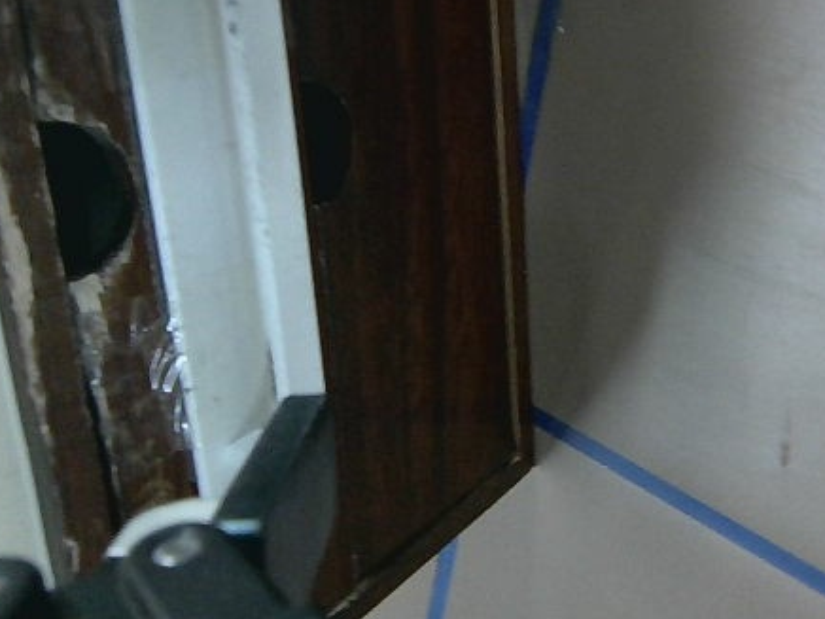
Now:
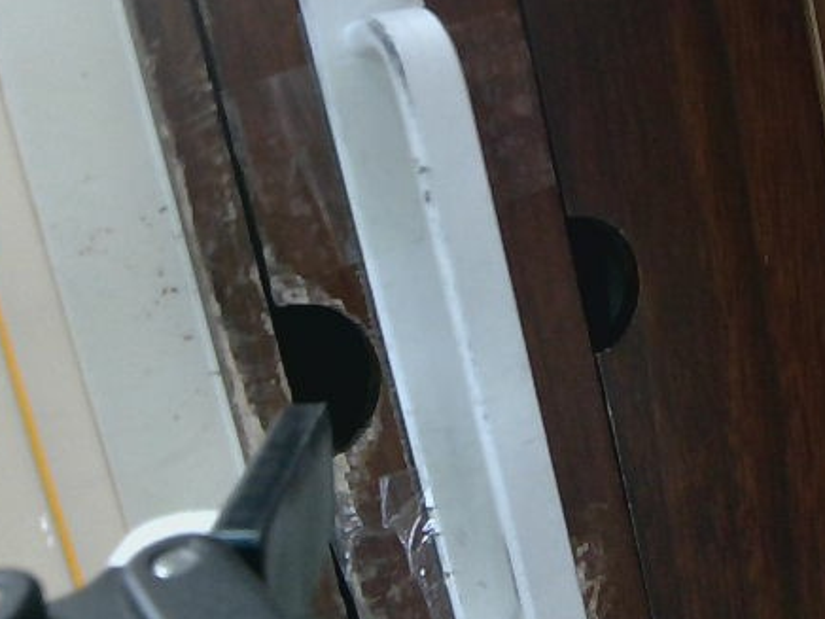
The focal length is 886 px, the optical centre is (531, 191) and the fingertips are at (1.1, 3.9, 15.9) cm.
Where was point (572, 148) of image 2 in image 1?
[312, 19]
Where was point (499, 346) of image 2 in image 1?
[283, 174]
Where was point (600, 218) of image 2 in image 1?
[328, 87]
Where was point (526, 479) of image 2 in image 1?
[294, 289]
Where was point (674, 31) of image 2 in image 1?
out of view
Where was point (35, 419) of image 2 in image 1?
out of view
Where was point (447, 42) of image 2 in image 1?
out of view
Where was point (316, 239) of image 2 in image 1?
[87, 59]
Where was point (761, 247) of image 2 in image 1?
[442, 132]
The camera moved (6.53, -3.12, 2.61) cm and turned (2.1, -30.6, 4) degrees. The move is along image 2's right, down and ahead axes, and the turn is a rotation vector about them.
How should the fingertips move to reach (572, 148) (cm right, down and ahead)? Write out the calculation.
In image 1: (312, 19)
Lens distortion: small
Corrected for the turn = (312, 19) rotated by (-2.1, 30.6, -4) degrees = (786, 50)
Shift in x = 786 - 572 = 214 px
Pixels from centre = 786 - 531 = 255 px
Depth = (focal length * move right - pixels from centre * move ahead) / shift = (886 * 6.53 - 255 * 2.61) / 214 = (5785.58 - 665.55) / 214 = 5120.03 / 214 = 23.9 cm
Right of the camera = (x - centre x) * depth / focal length = (572 - 531) * 23.9 / 886 = 1.1 cm
Down from the camera = (y - centre y) * depth / focal length = (148 - 191) * 23.9 / 886 = -1.2 cm
Offset = (right, down, depth) - fingertips = (1.1, -1.2, 23.9) - (1.1, 3.9, 15.9) = (0.0, -5.1, 8.0) cm
Between the fingers? no
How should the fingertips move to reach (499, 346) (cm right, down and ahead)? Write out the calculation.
In image 1: (283, 174)
Lens distortion: small
Corrected for the turn = (283, 174) rotated by (-2.1, 30.6, -4) degrees = (768, 208)
Shift in x = 768 - 499 = 269 px
Pixels from centre = 768 - 531 = 237 px
Depth = (focal length * move right - pixels from centre * move ahead) / shift = (886 * 6.53 - 237 * 2.61) / 269 = (5785.58 - 618.57) / 269 = 5167.01 / 269 = 19.2 cm
Right of the camera = (x - centre x) * depth / focal length = (499 - 531) * 19.2 / 886 = -0.7 cm
Down from the camera = (y - centre y) * depth / focal length = (346 - 191) * 19.2 / 886 = 3.4 cm
Offset = (right, down, depth) - fingertips = (-0.7, 3.4, 19.2) - (1.1, 3.9, 15.9) = (-1.8, -0.5, 3.3) cm
Between the fingers? no
